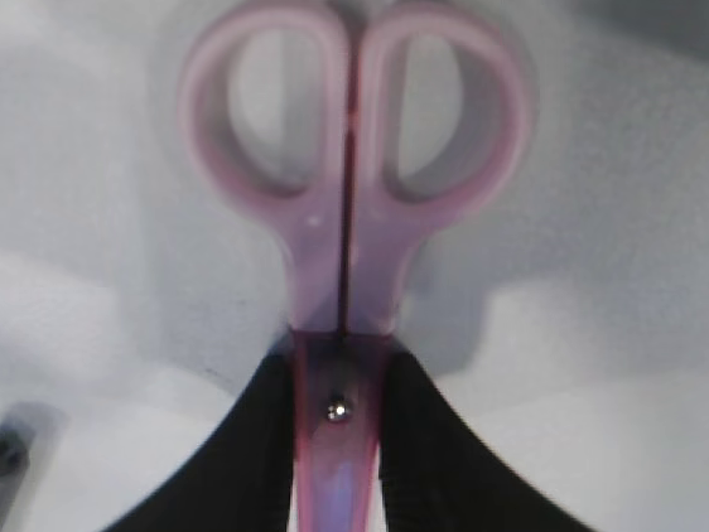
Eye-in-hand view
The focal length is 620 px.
the surface at <186, 1> range from camera (cm) ... 8.9
the surface at <18, 129> distance to camera (cm) ... 9.8
range the surface at <10, 169> to the surface at <186, 1> (cm) ... 4.1
farther one between the surface at <704, 498> and the surface at <554, 184> ... surface at <704, 498>
distant one of the surface at <99, 477>, the surface at <485, 148> ... surface at <99, 477>
depth of the surface at <10, 169> (cm) ... 10.2
the surface at <99, 477> ↔ the surface at <485, 148> distance (cm) ... 10.4
